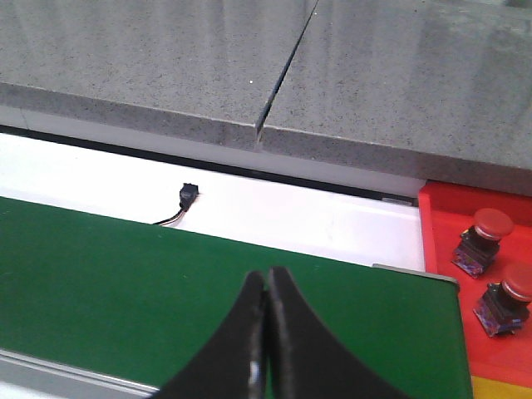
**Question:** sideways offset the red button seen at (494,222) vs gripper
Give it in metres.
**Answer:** 0.231 metres to the right

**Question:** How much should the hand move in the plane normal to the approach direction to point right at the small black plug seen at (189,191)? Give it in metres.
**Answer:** 0.103 metres to the left; 0.119 metres down

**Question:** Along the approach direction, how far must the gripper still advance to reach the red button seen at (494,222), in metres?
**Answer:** roughly 0.288 metres

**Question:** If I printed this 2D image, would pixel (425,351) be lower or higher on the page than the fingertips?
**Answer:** lower

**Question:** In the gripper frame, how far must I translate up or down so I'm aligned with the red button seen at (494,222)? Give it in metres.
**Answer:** 0.108 metres down

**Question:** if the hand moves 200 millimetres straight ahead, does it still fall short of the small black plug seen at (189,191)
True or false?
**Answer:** true

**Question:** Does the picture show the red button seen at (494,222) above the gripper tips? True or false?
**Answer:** true

